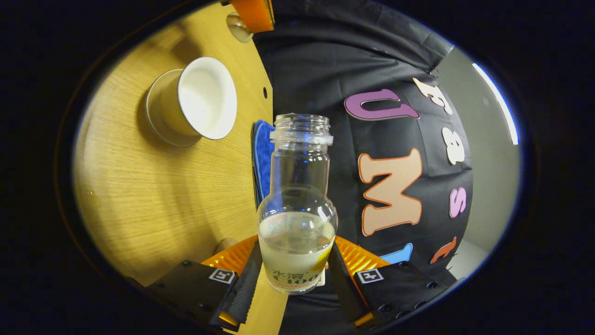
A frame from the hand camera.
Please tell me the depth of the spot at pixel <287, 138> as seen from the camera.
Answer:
8.2 centimeters from the camera.
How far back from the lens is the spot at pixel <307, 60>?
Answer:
I'd say 57.5 centimeters.
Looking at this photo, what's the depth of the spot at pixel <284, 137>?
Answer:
8.3 centimeters or so.
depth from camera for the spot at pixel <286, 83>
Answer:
59.3 centimeters.
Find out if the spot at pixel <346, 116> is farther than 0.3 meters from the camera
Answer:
Yes
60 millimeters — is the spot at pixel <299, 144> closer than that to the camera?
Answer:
No
